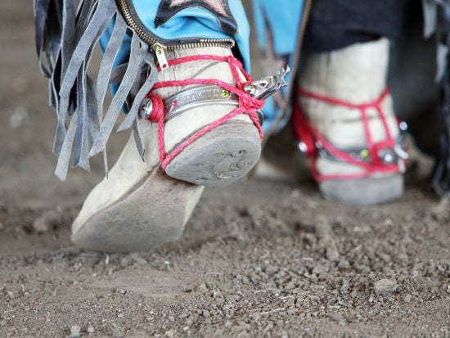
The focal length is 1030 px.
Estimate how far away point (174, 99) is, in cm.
74.4
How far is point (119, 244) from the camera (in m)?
0.798
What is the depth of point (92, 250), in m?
0.819
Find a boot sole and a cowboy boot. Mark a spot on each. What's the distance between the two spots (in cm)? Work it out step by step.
Boot sole: at (141, 216), depth ≈ 76.7 cm
Cowboy boot: at (165, 137), depth ≈ 74.1 cm
Difference in the image plane ≈ 6.1 cm
Depth difference = 76.7 - 74.1 = 2.6 cm
Total distance = sqrt(difference in the image plane^2 + depth difference^2) = sqrt(6.1^2 + 2.6^2) = 6.6 cm
